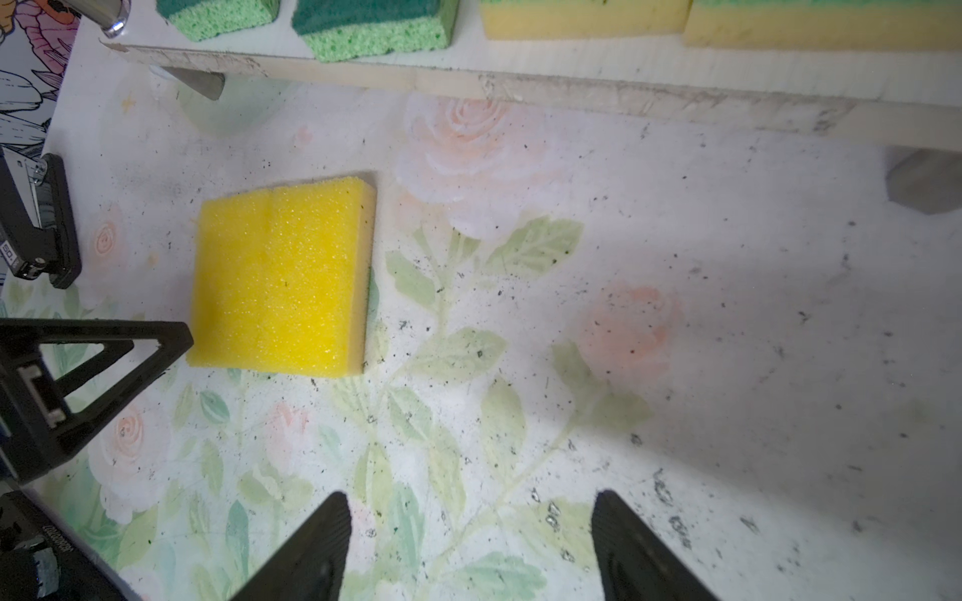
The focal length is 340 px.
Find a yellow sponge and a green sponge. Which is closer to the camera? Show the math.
Yellow sponge: at (282, 266), depth ≈ 21.8 cm
Green sponge: at (345, 30), depth ≈ 13.9 cm
Depths: 13.9 < 21.8
Closer: green sponge
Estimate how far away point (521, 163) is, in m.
0.192
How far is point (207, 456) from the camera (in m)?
0.252
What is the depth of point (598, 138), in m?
0.179
